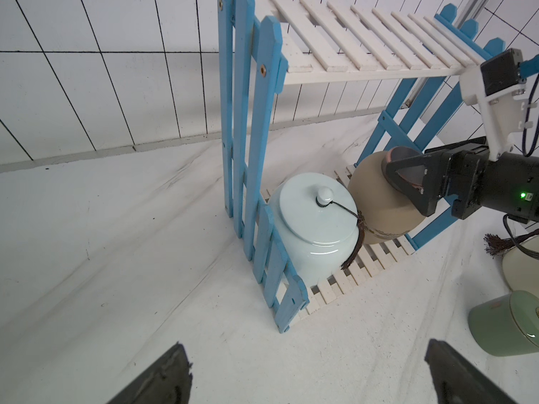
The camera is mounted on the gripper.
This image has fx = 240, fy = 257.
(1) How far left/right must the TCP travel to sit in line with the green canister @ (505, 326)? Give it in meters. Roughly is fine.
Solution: Right: 0.30 m.
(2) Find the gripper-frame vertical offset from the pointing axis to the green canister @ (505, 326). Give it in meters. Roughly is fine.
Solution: Down: 0.21 m.
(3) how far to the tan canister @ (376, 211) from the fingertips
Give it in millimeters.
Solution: Roughly 263 mm.
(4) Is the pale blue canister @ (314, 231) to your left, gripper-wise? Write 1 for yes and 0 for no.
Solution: 0
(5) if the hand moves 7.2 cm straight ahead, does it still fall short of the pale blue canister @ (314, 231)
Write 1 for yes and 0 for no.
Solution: 1
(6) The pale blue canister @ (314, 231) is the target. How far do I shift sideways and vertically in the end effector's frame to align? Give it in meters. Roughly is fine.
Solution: Right: 0.01 m, down: 0.04 m.
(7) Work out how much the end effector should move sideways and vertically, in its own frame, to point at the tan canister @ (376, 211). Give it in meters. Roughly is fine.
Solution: Right: 0.10 m, down: 0.06 m.
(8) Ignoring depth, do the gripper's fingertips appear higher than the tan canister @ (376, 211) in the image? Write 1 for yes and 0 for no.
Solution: 0.
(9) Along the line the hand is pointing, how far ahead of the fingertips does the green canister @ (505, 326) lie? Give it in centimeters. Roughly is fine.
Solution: Roughly 19 cm.
